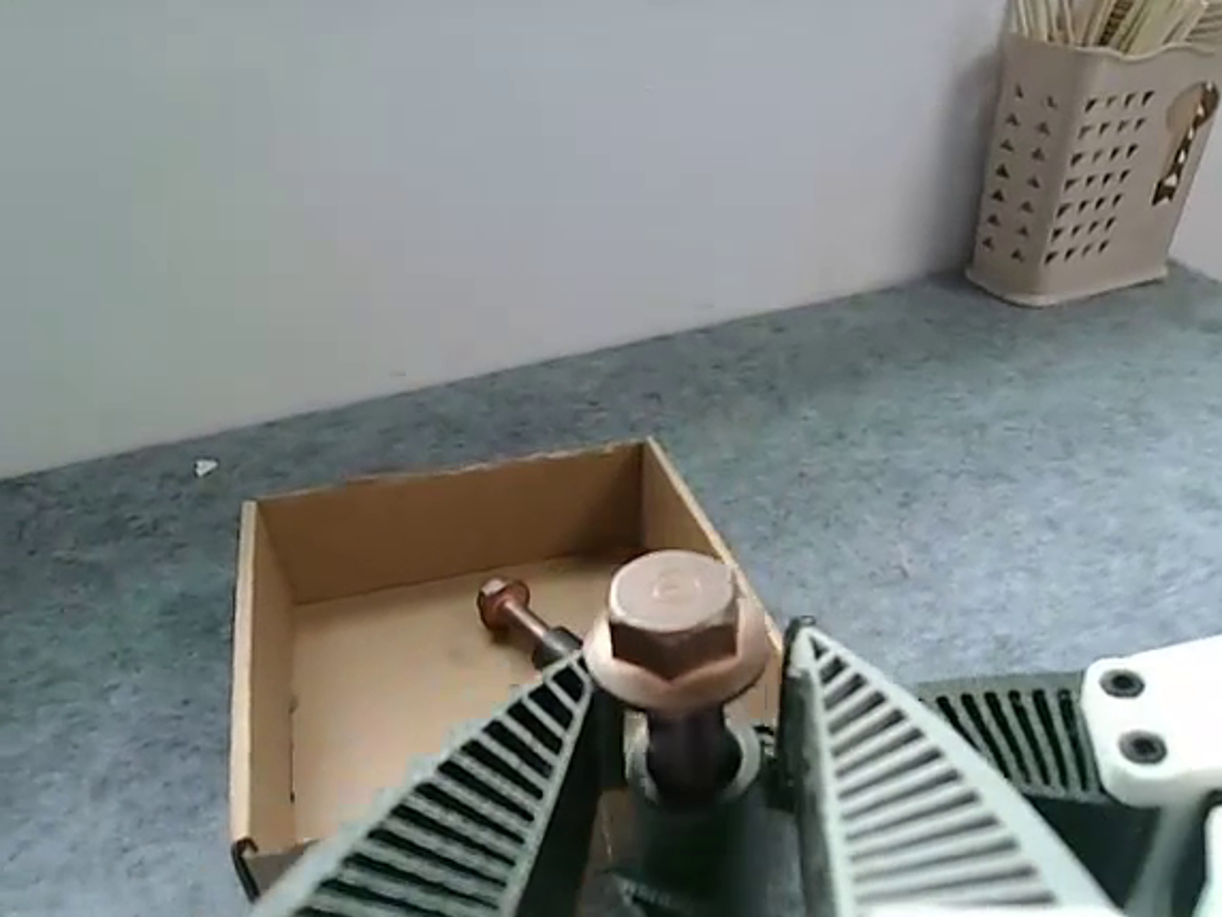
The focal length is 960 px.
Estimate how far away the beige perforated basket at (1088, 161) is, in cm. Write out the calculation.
Real size ≈ 15.2 cm
Edge pixels: (1080, 296), (1120, 56)
Apparent size = √((1120 − 1080)² + (296 − 56)²) = 243 px
Distance = focal length × real size ÷ apparent size = 960 × 15.2 ÷ 243 = 60.0 cm
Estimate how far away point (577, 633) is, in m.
0.36
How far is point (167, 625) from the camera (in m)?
0.36
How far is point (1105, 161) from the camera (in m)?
0.60
